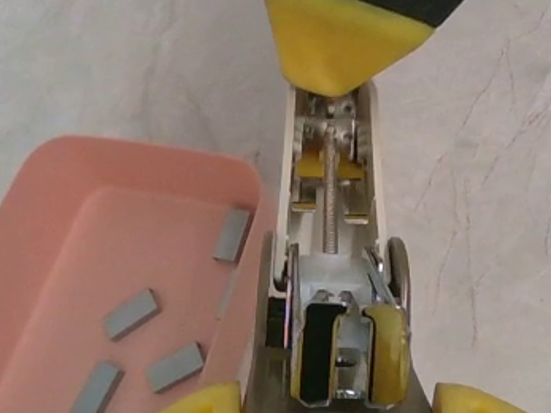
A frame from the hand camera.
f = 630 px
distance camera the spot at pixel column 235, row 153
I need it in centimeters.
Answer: approx. 33.4 centimeters
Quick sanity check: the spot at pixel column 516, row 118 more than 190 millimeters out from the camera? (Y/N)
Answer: Y
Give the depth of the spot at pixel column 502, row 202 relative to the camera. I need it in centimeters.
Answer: approx. 27.6 centimeters
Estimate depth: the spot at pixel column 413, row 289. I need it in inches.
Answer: approx. 10.7 inches
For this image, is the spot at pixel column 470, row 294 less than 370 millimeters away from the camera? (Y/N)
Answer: Y
